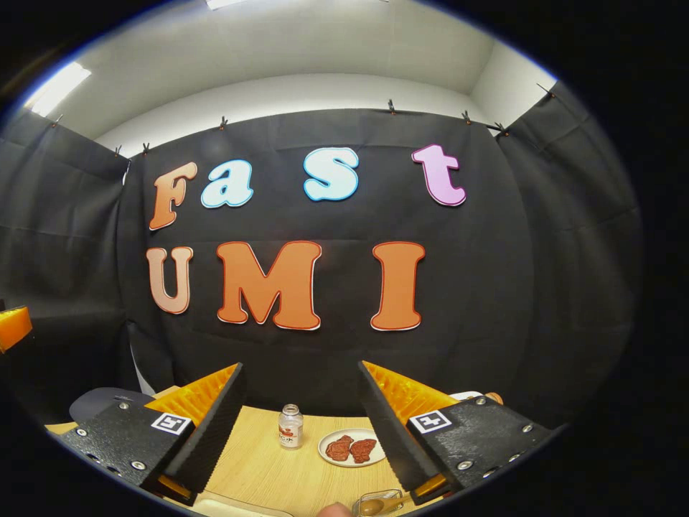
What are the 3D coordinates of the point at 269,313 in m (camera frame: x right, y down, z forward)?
(-0.238, 0.204, 0.692)

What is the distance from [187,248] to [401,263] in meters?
0.770

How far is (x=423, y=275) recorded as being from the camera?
69.6 centimetres

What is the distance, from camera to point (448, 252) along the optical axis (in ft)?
2.301

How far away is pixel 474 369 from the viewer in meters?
0.646

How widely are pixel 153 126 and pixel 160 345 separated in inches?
54.88

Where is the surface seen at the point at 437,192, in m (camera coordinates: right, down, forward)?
(0.333, -0.254, 0.725)

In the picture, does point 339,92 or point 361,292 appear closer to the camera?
point 361,292

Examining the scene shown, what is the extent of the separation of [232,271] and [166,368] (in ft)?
2.120

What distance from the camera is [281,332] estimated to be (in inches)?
27.01

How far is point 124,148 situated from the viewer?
0.710 meters

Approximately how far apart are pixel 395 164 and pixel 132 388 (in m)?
1.712

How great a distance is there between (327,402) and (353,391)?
0.105 meters

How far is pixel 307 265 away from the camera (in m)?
0.702

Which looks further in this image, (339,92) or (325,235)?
(339,92)

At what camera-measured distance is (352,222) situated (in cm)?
72.0

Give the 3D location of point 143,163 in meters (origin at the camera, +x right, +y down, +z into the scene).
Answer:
(-1.013, -0.593, 0.744)

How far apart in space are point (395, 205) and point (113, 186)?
1285mm

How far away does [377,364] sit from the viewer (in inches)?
26.39

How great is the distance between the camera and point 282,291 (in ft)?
2.285
